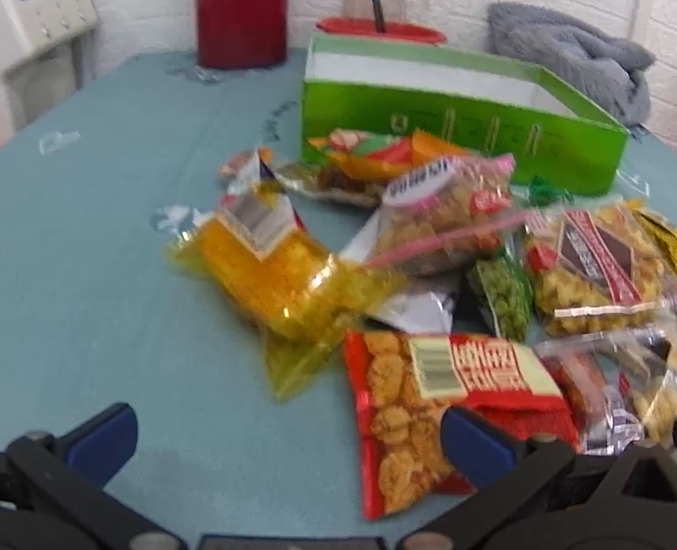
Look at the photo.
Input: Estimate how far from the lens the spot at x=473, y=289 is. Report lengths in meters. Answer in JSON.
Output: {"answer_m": 0.216}
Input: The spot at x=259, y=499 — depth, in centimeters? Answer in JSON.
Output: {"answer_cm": 15.7}
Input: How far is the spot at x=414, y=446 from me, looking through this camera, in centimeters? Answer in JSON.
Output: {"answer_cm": 15.6}
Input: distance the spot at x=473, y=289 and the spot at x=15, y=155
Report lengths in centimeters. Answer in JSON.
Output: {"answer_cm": 42.9}
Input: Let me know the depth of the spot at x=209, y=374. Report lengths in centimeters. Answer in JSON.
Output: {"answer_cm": 19.9}
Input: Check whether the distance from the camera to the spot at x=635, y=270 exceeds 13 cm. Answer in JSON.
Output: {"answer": true}
